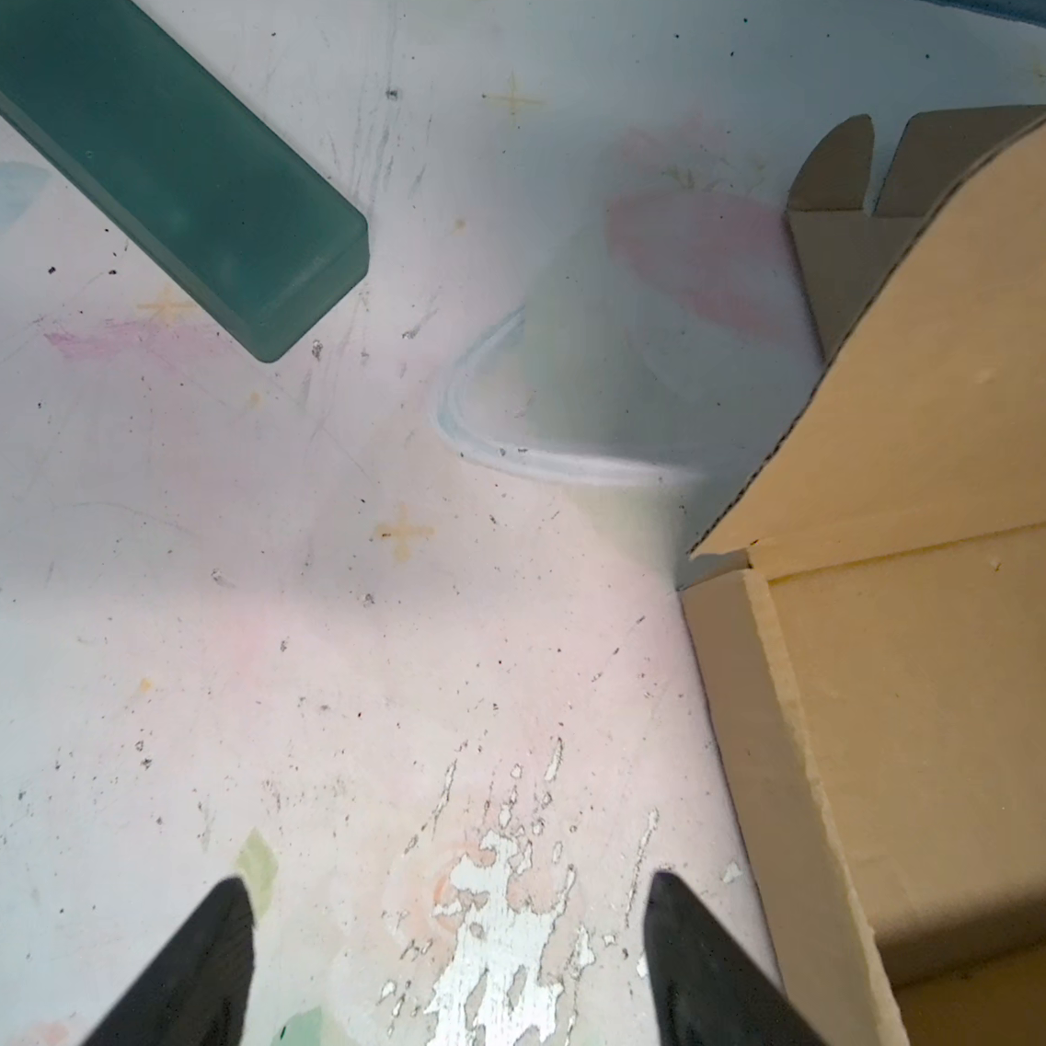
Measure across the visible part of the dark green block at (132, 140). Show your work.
True span: about 7.1 cm
Edges: (84, 192), (202, 68)
Span in the image = sqrt((202 - 84)^2 + (192 - 68)^2) = 171 px
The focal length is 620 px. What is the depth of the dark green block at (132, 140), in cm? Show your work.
Distance = focal length * true span / span in the image = 620 * 7.1 / 171 = 25.7 cm
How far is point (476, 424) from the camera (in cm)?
27.6
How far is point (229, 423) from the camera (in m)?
0.262
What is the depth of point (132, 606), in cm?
24.2
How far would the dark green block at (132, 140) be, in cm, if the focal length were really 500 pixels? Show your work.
Distance = focal length * true span / span in the image = 500 * 7.1 / 171 = 20.8 cm
